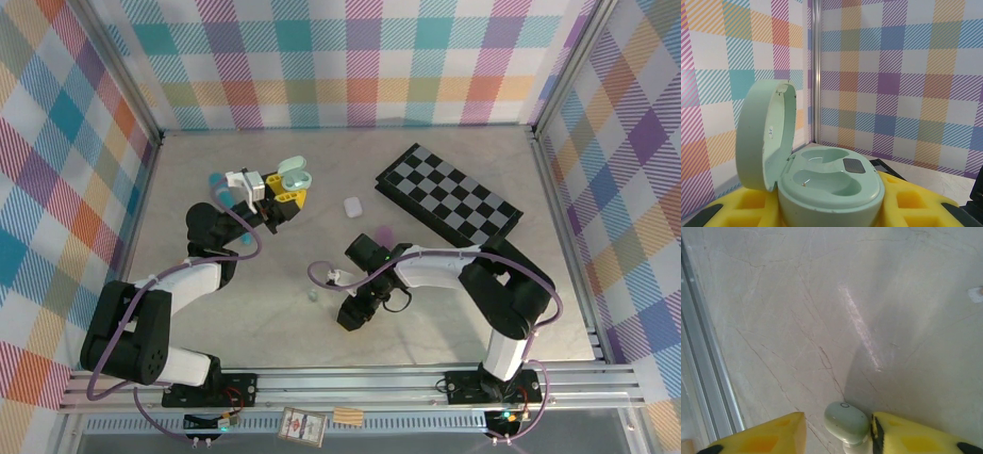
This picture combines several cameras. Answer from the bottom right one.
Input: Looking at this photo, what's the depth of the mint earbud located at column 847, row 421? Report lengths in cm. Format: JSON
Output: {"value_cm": 9}
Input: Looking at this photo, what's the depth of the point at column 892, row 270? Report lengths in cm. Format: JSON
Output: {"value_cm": 8}
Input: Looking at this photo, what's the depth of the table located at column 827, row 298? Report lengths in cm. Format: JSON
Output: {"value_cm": 10}
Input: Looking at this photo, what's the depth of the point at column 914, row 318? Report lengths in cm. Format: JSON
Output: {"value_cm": 8}
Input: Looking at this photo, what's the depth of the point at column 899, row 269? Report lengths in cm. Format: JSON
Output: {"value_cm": 8}
